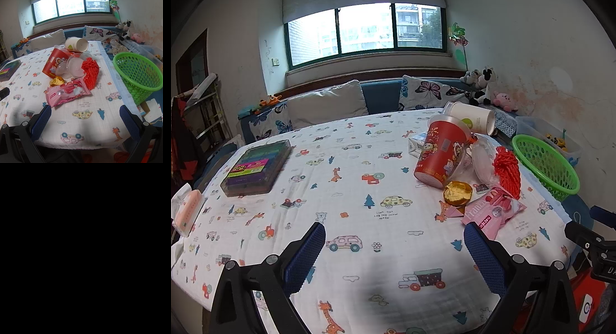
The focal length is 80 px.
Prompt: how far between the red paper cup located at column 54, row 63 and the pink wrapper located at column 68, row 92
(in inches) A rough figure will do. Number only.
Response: 5

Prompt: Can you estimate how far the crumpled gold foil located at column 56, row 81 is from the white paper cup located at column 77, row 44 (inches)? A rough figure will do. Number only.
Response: 6

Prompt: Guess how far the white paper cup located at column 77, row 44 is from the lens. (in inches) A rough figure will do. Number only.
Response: 11

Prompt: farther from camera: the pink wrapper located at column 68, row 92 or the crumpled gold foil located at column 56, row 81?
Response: crumpled gold foil

